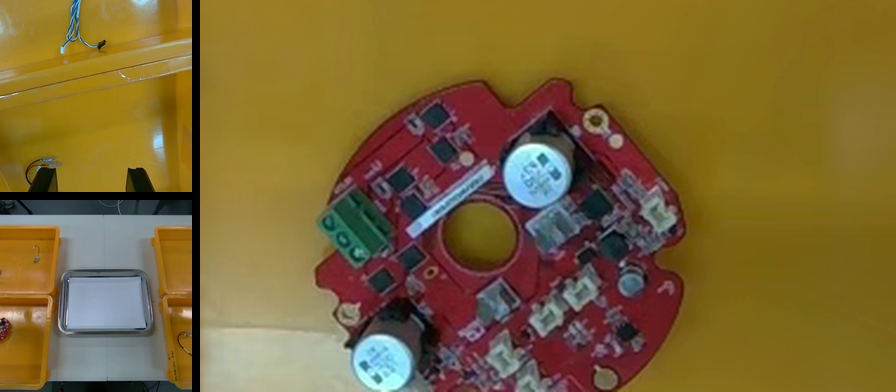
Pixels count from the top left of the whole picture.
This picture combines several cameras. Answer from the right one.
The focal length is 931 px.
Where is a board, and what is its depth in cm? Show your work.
Pixel: (501, 251)
Edges: (333, 251), (661, 251)
Span in pixels = 661 − 333 = 328 px
Real span ≈ 8.3 cm
Distance = focal length × real span / span in pixels = 931 × 8.3 / 328 = 23.6 cm
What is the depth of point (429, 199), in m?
0.234
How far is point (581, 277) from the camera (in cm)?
23.2
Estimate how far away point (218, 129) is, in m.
0.233
